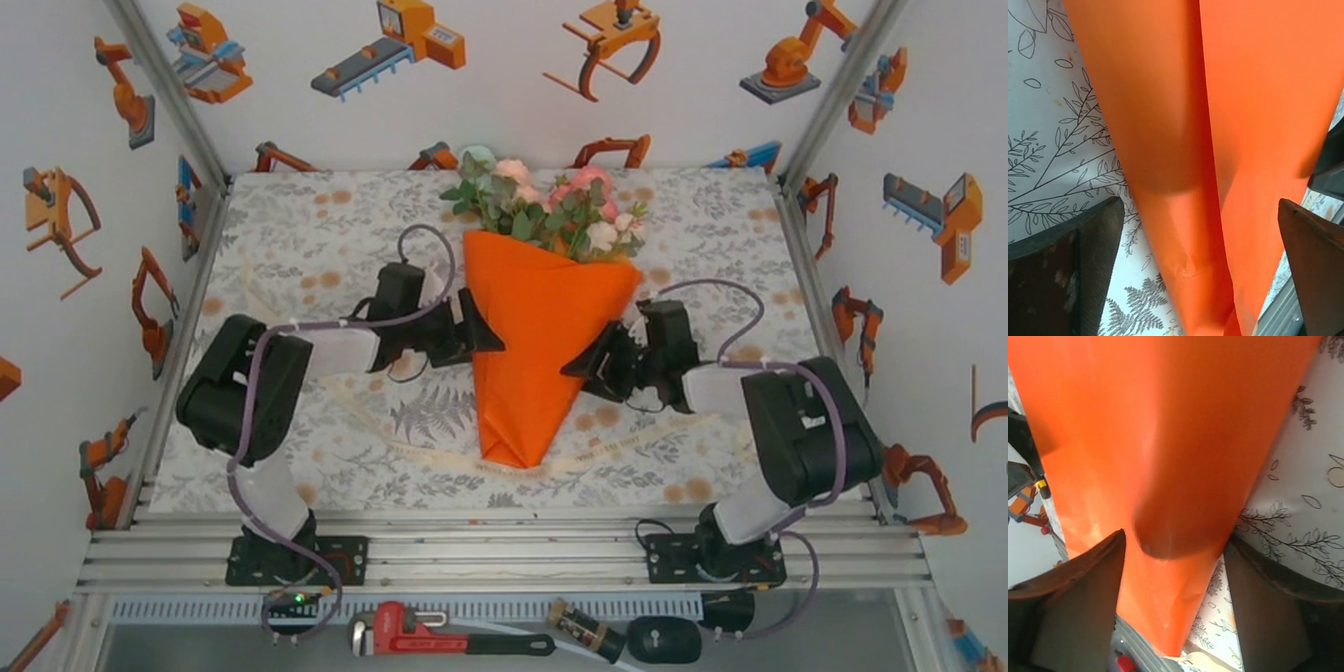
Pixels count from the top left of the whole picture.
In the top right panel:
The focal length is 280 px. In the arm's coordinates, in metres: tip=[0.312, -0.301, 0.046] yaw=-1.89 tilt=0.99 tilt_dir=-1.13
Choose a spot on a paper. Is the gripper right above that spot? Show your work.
Paper: at (1256, 140)
Spot straight below the gripper: (1199, 203)
Gap right in the image ≈ 0.044 m
Gap up in the image ≈ 0.029 m
Image right, in the arm's axes = (cos(yaw), sin(yaw)) = (cos(-1.89), sin(-1.89)) = (-0.314, -0.949)
Image up, in the arm's axes = (-sin(yaw), cos(yaw)) = (0.949, -0.314)
Move = gap right × image right + gap up × image up = 0.044 × (-0.314, -0.949) + 0.029 × (0.949, -0.314) = (0.014, -0.051) m
Target = tip + move = (0.312, -0.301) + (0.014, -0.051) = (0.326, -0.352) m
Distance to move = √(0.014² + (-0.051)²) = 0.053 m
Lined up (within 0.02 m)? 0.053 ≥ 0.02, so no
